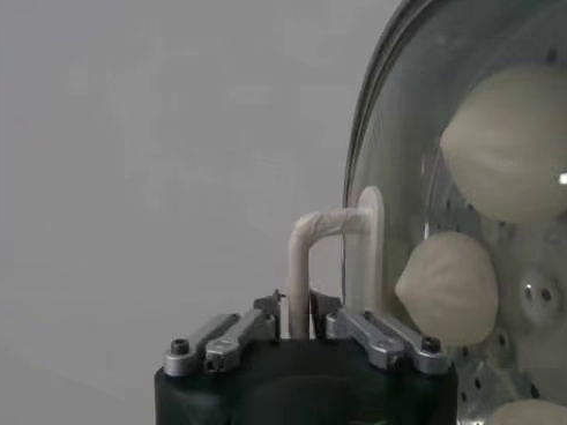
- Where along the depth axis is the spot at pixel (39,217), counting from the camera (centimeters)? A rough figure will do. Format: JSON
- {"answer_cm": 51}
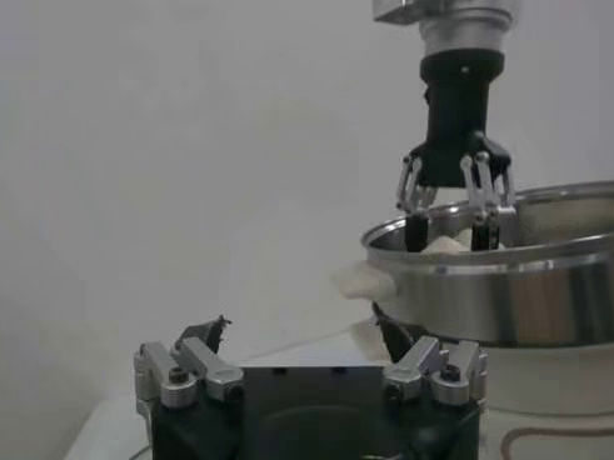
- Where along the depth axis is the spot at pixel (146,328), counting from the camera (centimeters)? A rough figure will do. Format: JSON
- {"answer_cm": 66}
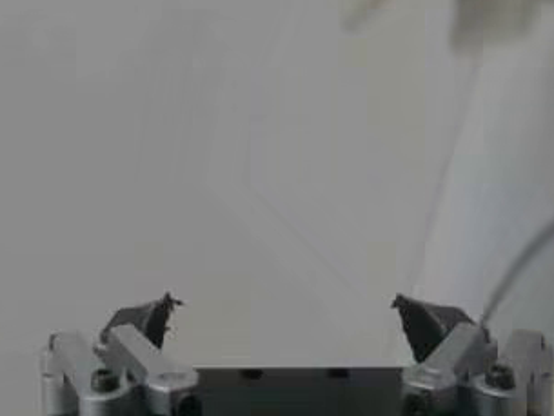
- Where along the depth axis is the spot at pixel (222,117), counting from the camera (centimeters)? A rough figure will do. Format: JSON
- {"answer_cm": 58}
